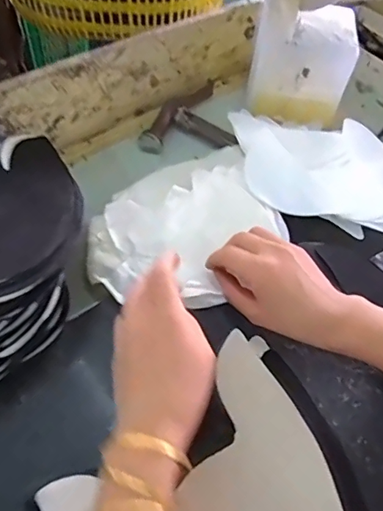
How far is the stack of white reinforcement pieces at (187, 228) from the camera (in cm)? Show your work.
Edge pixels: (88, 232), (285, 232)
True span: about 20.4 cm
Apparent span = 285 - 88 = 197 px
Focal length: about 480 px
Depth = focal length * true span / apparent span = 480 * 20.4 / 197 = 49.7 cm
